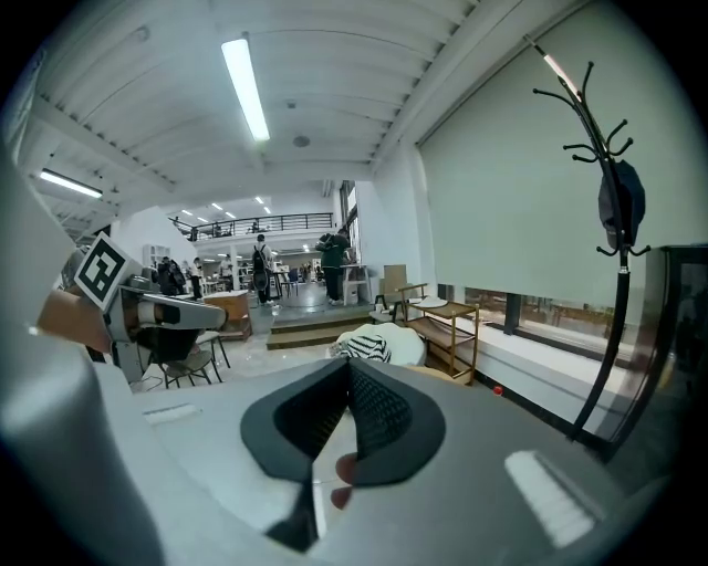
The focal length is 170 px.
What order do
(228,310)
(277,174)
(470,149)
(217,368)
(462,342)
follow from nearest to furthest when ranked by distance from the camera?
(462,342), (470,149), (217,368), (228,310), (277,174)

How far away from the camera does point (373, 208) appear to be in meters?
3.024

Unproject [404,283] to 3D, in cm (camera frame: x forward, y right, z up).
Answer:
(219.8, 74.8, -12.8)

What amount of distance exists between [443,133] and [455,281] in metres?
1.585

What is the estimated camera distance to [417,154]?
176.7 cm

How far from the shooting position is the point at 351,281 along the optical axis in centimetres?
299.1

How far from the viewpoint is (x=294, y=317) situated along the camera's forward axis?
262.4 centimetres

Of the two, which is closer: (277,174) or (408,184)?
(408,184)

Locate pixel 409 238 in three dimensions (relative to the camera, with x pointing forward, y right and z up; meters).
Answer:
(1.981, 0.754, 0.447)

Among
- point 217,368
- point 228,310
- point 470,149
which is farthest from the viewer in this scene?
point 228,310

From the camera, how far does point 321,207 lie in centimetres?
442.3

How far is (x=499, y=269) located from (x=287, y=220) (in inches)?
179.03

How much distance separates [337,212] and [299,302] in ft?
8.600

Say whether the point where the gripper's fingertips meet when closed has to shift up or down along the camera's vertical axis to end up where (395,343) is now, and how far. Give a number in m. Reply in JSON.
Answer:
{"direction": "down", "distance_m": 0.550}

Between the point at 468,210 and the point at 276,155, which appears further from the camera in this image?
the point at 276,155

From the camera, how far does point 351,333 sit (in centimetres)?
163.5

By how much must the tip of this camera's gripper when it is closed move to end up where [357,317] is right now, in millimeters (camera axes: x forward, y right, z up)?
(2428, 142, -626)

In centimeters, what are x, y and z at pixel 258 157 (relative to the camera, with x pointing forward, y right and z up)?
(192.5, -129.5, 166.6)

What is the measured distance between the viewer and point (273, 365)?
1.624m

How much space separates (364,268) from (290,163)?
7.311 ft

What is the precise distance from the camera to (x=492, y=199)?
3.319 ft

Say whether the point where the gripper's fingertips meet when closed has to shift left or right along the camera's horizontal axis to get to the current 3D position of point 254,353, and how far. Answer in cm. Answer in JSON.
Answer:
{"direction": "left", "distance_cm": 120.2}

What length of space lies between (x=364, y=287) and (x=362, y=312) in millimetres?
591

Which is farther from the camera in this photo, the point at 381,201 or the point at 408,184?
the point at 381,201

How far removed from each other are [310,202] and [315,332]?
3518 mm

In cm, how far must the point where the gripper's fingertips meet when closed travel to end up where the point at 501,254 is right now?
151.0

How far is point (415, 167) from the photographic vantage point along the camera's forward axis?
1.771 metres
